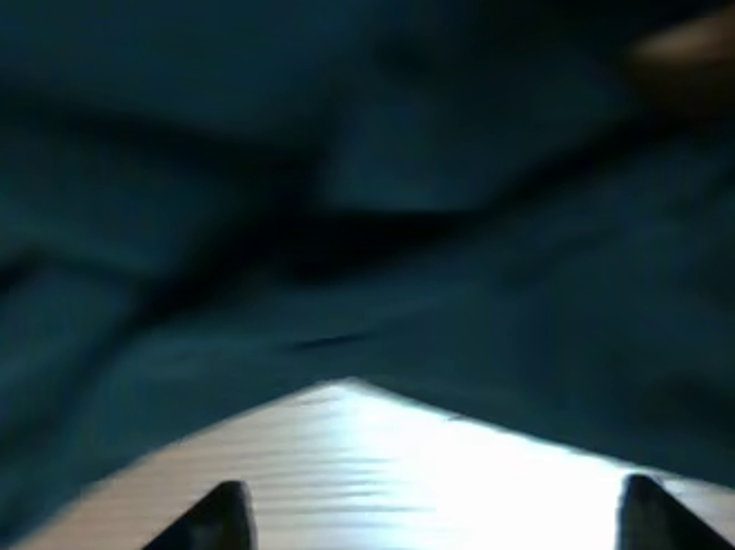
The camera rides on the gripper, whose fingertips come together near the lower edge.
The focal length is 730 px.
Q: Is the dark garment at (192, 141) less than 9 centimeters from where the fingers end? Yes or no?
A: no
